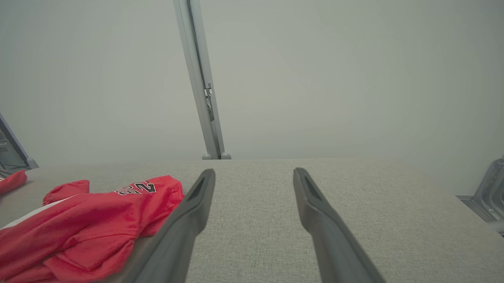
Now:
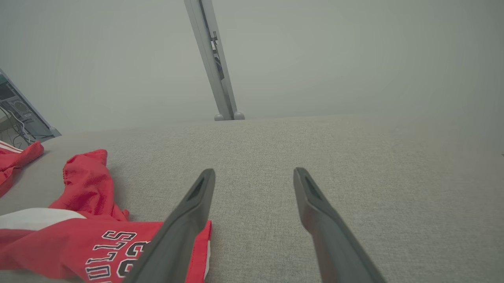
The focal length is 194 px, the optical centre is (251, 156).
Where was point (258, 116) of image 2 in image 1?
[244, 157]
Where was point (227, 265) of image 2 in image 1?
out of view
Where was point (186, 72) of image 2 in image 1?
[179, 114]
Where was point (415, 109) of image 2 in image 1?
[381, 155]
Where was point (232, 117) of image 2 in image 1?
[219, 157]
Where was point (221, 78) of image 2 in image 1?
[211, 119]
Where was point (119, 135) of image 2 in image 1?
[108, 169]
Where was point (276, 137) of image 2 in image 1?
[263, 175]
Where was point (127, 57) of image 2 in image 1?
[124, 98]
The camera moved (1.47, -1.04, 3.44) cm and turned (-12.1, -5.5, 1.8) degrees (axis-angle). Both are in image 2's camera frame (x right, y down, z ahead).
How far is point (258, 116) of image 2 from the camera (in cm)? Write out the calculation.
In image 1: (244, 157)
Lens distortion: small
Without the rotation = (244, 157) rotated by (12.1, 5.5, -1.8) degrees = (262, 115)
Shift in x = 262 - 258 = 4 px, too small to triangulate
Estimated depth ≈ 71.8 cm
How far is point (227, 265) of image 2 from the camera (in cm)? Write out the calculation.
In image 1: out of view, so can't triangulate
Estimated depth ≈ 18.6 cm
